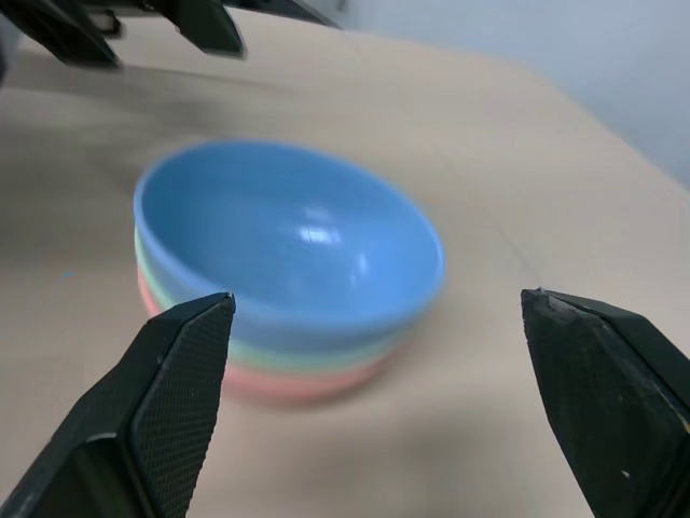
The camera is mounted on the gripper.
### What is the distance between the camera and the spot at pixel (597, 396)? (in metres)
Approximately 0.07 metres

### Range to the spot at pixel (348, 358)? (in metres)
Approximately 0.20 metres

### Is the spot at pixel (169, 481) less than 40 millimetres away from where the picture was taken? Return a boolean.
False

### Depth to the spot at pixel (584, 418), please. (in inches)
Approximately 3 inches

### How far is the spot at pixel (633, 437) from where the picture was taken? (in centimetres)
Approximately 6 centimetres

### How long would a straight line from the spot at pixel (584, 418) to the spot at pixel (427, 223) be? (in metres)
Approximately 0.17 metres

